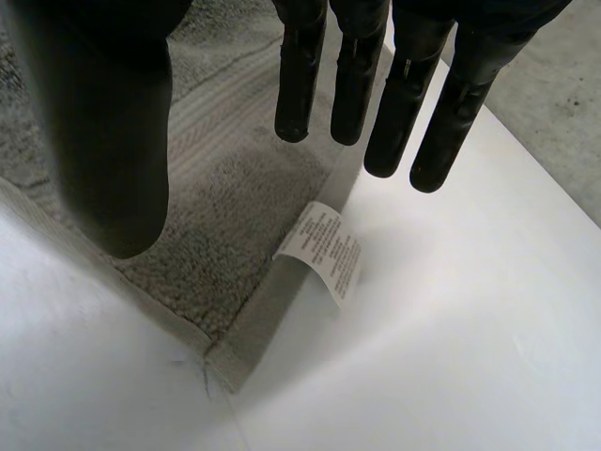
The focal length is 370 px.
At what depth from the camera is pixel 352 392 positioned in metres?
0.15

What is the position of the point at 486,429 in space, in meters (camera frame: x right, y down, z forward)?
(0.090, 0.098, 0.174)

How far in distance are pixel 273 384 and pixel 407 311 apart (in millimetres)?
88

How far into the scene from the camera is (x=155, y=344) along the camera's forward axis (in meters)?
0.12

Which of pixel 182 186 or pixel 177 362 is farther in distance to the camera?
pixel 182 186

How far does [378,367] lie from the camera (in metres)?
0.16

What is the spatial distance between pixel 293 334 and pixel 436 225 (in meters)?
0.15

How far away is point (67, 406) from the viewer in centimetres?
10.4

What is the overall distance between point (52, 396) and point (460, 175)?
33.2 cm

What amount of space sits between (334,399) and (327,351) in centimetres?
1.9

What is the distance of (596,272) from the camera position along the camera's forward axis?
1.199 feet

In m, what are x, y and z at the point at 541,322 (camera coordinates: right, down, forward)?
(0.167, 0.069, 0.250)

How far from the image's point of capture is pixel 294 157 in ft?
0.71

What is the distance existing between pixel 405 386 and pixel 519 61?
52.8 centimetres

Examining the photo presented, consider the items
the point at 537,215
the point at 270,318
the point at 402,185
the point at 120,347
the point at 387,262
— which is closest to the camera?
the point at 120,347

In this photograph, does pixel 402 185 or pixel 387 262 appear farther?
pixel 402 185

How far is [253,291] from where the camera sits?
0.509 feet

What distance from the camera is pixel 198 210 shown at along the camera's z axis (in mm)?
164

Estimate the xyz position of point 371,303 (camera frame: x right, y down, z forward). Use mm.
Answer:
(37, 40, 185)

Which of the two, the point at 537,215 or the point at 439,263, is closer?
the point at 439,263

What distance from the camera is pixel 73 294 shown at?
0.395 ft

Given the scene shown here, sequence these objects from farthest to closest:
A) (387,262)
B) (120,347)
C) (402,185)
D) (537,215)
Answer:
1. (537,215)
2. (402,185)
3. (387,262)
4. (120,347)

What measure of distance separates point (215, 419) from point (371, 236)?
13.1 cm
